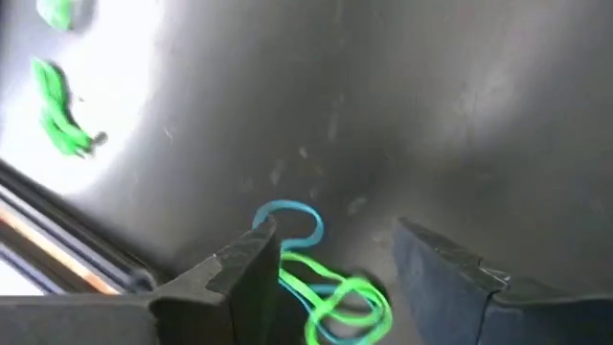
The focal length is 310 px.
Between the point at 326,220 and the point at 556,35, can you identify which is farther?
the point at 326,220

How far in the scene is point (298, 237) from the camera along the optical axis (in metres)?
0.220

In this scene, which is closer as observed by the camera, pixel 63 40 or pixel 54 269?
pixel 63 40

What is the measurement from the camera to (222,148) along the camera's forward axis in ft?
0.742

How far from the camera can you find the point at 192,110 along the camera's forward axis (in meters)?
0.228

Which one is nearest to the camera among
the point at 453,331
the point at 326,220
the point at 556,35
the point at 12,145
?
the point at 453,331

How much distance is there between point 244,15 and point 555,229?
8.99 inches

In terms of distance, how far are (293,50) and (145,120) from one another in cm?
13.2

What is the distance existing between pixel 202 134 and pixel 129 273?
142 millimetres

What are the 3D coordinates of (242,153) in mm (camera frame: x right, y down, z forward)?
(-47, -16, 222)

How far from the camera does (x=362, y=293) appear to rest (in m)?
0.212

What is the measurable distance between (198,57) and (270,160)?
0.090m

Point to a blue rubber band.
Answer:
(291, 219)

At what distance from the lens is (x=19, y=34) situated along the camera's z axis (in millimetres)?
266

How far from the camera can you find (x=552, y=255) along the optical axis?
6.89 inches

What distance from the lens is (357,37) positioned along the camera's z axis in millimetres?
186

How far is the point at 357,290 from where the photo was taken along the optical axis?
8.39 inches

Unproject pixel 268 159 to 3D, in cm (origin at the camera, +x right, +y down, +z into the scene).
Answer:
(-2.8, -1.1, 21.7)
